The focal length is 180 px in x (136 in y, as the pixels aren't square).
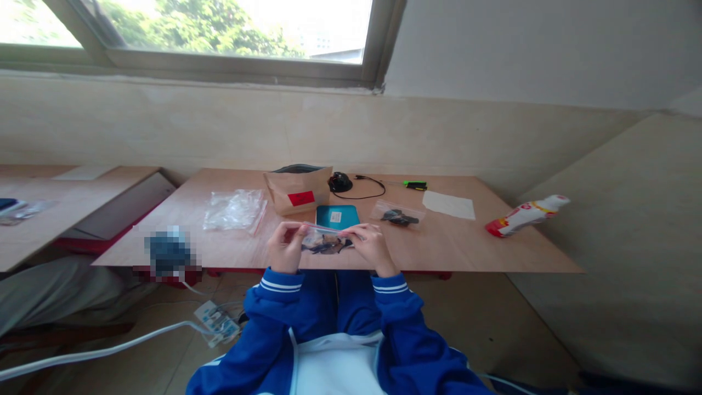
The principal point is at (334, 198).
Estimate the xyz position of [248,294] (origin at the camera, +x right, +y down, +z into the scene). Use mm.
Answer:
(-128, 190, 261)

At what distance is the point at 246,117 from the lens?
0.572m

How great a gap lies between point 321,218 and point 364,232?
220mm

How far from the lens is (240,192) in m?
0.621

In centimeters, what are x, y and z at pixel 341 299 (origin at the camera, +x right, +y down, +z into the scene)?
(1.8, 36.4, 47.4)

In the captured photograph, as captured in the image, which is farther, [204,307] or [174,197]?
[204,307]

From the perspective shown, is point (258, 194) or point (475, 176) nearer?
point (258, 194)

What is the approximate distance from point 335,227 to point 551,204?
52.3 centimetres

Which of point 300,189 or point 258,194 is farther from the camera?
point 258,194

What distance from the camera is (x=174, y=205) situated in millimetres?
579

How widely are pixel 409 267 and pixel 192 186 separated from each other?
0.805 meters

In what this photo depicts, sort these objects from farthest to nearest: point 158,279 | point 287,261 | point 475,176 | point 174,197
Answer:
point 475,176 > point 174,197 > point 158,279 > point 287,261

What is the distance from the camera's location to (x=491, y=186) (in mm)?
820

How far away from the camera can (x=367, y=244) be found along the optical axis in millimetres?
329

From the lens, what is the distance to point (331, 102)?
0.539 m

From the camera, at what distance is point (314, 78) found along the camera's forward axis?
491 mm

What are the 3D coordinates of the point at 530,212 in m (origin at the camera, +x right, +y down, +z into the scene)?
(0.487, 0.045, 0.436)

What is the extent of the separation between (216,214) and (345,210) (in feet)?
1.312

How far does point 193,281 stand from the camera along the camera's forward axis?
0.904m

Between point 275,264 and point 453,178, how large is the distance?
32.32 inches

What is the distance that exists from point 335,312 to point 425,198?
1.864 ft

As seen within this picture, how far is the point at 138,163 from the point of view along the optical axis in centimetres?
74.2

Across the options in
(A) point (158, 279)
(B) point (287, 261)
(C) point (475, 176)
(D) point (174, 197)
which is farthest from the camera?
(C) point (475, 176)
